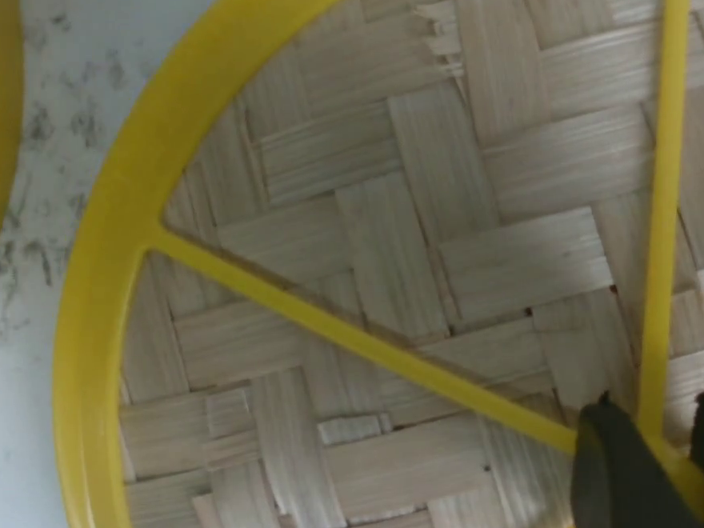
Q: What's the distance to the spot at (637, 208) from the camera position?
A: About 0.140 metres.
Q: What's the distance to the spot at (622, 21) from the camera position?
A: About 0.146 metres.
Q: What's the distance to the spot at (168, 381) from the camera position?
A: About 0.155 metres.
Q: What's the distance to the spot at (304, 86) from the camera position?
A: About 0.155 metres.
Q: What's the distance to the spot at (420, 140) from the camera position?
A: About 0.149 metres.
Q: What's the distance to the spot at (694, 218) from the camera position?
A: About 0.139 metres.
